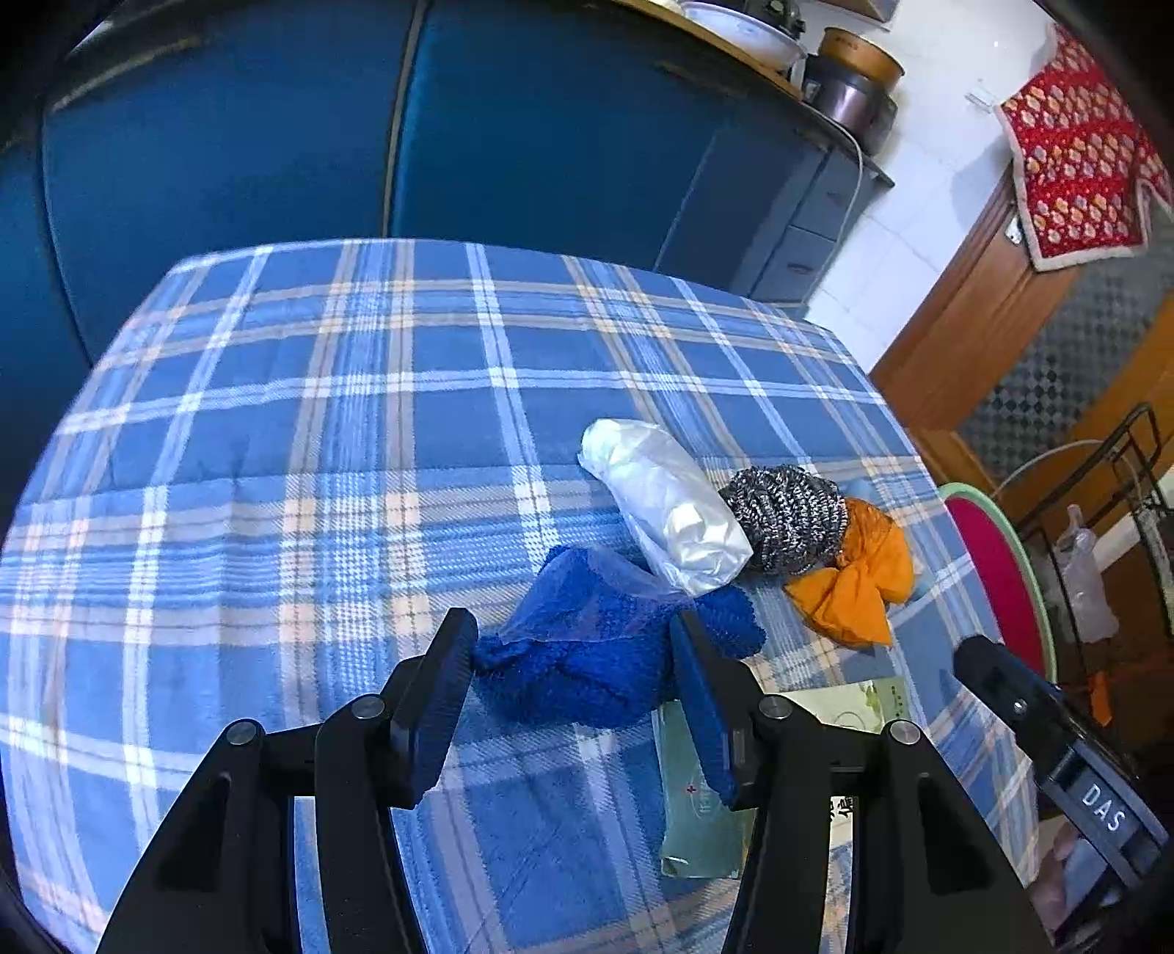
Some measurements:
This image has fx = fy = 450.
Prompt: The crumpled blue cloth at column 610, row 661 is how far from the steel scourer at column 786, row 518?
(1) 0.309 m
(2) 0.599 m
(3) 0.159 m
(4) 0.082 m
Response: (4)

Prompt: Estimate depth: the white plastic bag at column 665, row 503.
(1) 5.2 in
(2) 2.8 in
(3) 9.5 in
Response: (1)

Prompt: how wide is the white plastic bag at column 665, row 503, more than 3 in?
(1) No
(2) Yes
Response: (1)

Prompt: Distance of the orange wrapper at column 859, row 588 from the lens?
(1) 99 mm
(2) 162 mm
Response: (2)

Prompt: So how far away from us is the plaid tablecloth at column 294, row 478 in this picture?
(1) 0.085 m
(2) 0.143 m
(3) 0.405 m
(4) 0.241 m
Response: (2)

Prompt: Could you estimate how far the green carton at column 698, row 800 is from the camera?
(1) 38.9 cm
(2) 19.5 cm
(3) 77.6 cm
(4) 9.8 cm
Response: (4)

